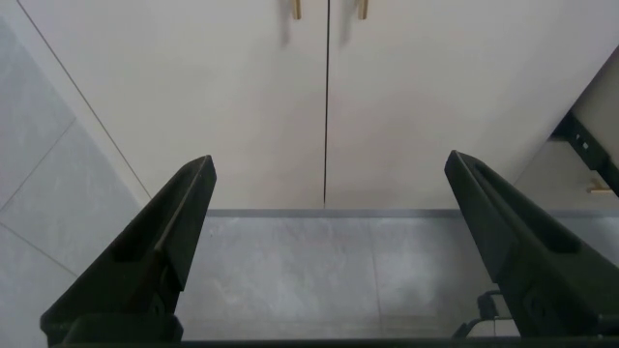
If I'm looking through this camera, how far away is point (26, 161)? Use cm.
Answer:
47.7 centimeters.
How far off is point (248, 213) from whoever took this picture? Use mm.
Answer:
Its depth is about 946 millimeters.
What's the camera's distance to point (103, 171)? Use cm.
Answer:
It's roughly 65.5 centimeters from the lens.
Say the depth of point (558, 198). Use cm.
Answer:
Point (558, 198) sits about 74.8 centimeters away.
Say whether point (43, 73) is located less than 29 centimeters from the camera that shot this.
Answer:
No.
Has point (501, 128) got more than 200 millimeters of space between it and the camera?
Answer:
Yes.
